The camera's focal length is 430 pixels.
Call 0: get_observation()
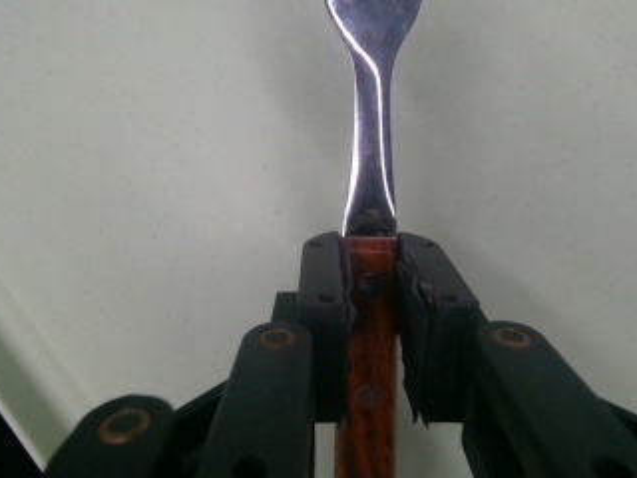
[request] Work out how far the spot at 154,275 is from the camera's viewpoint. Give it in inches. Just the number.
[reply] 5.8
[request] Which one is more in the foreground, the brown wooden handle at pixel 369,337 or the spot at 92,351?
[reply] brown wooden handle at pixel 369,337
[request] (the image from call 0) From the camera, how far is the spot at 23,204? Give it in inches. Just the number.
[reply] 6.2
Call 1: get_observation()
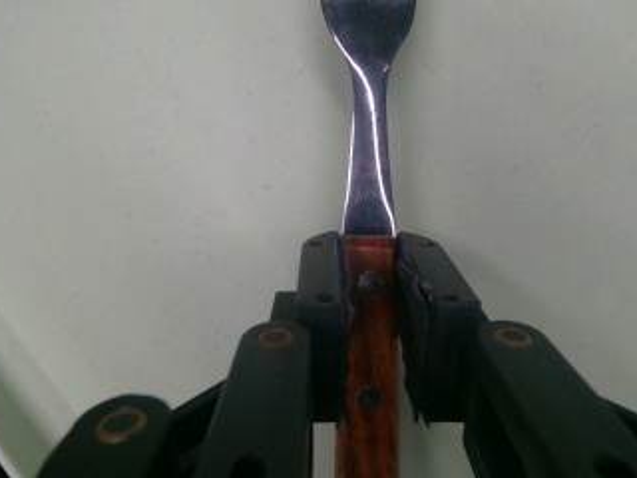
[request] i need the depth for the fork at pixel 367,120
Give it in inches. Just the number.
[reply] 3.6
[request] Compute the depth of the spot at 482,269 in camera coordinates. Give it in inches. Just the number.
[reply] 4.5
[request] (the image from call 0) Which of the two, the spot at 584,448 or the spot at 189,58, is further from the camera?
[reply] spot at 189,58
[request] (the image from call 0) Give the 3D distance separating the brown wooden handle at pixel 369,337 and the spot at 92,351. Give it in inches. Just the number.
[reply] 4.2
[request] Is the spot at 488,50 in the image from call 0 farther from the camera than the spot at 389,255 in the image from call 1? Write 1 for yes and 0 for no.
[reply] 1
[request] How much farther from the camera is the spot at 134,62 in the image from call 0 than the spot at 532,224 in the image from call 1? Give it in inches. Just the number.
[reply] 1.6
